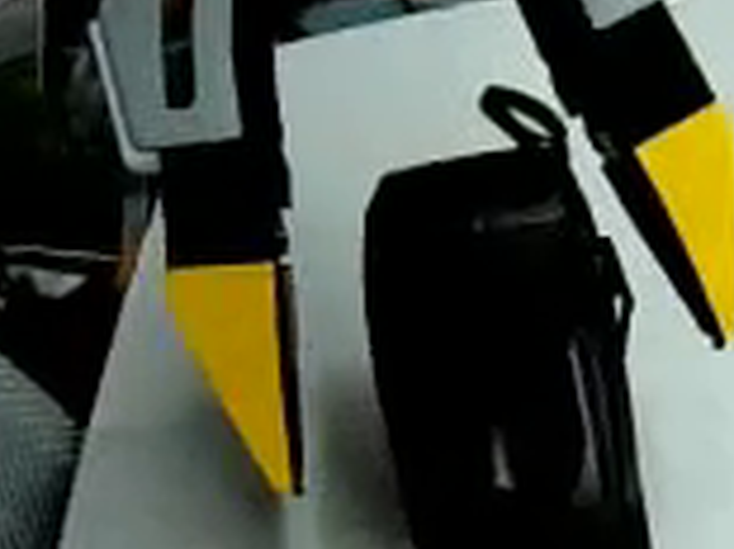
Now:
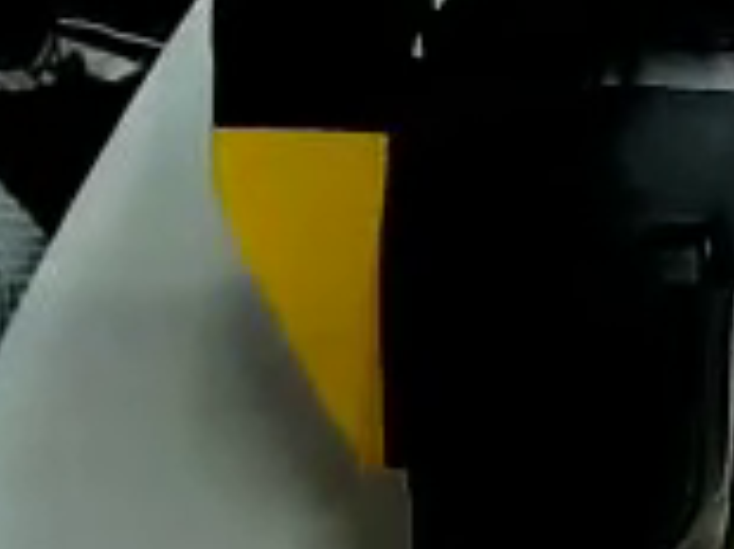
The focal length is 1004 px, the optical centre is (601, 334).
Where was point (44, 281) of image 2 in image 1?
[96, 450]
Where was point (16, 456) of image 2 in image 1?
out of view
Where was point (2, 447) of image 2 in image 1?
out of view
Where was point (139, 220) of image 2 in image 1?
[160, 392]
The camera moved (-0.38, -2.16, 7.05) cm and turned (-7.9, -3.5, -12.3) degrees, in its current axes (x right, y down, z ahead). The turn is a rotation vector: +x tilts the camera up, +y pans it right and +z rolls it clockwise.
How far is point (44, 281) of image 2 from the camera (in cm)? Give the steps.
Same point in image 1: (96, 450)
Lens distortion: too large to triangulate
Depth by eye ≈ 20.5 cm
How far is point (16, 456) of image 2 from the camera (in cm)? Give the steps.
Same point in image 1: out of view, so can't triangulate
Depth by eye ≈ 17.3 cm
